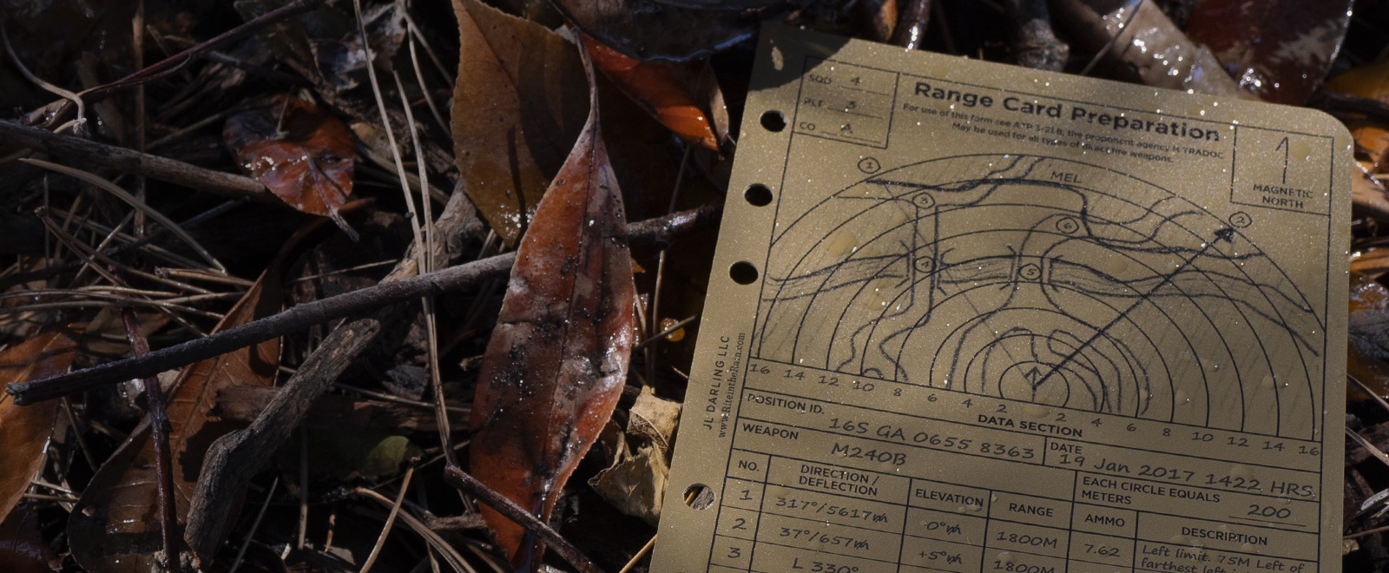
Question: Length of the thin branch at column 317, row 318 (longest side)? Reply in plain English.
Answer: Best guess, 13.0cm.

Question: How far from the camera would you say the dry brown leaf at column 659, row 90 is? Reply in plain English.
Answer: About 19.8cm.

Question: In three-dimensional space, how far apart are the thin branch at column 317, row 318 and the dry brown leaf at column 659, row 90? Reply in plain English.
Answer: 7.7cm or so.

